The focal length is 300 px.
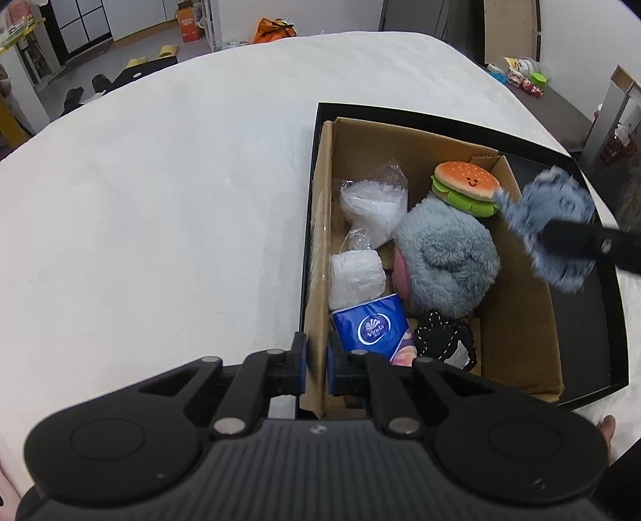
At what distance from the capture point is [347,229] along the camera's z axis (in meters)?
0.242

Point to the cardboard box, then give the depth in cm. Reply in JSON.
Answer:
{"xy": [517, 305], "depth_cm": 17.0}

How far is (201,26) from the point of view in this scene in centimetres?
128.2

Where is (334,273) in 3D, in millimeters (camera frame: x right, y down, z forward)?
(13, 5, 196)

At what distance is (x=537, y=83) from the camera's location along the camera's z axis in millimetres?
524

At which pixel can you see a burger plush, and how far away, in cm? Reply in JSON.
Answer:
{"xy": [467, 186], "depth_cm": 18.0}

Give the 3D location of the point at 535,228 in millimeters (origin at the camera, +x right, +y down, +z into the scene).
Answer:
(100, -17, 107)

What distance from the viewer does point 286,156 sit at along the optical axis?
1.010 feet

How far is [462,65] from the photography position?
1.473 ft

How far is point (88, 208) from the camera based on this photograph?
277 millimetres

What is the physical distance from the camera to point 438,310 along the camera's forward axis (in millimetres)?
188

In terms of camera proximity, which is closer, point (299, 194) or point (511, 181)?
point (511, 181)

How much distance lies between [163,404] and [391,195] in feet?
0.647

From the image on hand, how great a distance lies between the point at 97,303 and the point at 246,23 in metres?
1.385

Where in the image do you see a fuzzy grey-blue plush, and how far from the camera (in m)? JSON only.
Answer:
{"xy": [445, 265], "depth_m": 0.184}

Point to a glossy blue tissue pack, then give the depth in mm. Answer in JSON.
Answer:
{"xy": [373, 327], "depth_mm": 188}

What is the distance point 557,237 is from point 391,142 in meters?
0.137

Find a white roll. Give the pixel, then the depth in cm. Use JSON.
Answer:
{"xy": [357, 279], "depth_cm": 19.9}

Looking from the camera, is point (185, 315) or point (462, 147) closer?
point (462, 147)

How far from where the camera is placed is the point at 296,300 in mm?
237

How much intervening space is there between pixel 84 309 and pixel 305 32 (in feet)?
4.959
